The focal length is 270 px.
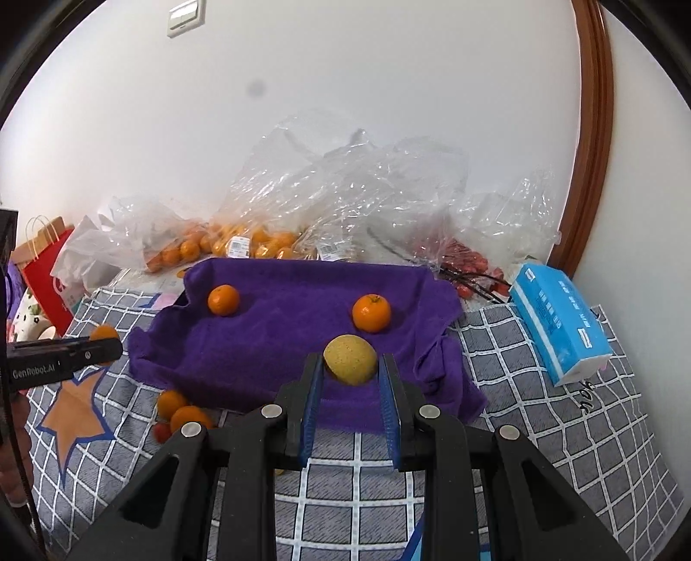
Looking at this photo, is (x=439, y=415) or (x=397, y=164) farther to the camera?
(x=397, y=164)

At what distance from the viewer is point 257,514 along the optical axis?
0.038 meters

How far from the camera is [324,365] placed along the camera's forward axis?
0.391ft

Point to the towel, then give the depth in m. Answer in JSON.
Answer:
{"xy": [276, 345], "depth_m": 0.284}

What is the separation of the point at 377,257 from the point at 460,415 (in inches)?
9.46

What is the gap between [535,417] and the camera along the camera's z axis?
0.635ft

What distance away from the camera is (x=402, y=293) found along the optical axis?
1.110ft

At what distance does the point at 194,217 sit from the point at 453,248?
51.5 cm

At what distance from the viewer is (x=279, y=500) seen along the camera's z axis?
159 mm

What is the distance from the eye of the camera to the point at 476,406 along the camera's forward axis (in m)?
0.211

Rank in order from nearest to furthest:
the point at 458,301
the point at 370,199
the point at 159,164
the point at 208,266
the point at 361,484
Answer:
the point at 361,484
the point at 458,301
the point at 370,199
the point at 208,266
the point at 159,164

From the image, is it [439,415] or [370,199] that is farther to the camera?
[370,199]

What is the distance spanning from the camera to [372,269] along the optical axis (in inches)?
13.82

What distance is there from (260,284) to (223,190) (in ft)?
0.800

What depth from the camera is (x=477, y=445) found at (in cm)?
6.2

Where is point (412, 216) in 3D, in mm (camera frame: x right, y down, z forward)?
(77, -96, 316)

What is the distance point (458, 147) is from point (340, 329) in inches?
14.25

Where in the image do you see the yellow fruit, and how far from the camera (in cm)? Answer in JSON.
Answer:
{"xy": [350, 359], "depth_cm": 11.5}

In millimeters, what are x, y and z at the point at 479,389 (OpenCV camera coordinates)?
(127, 95, 230)
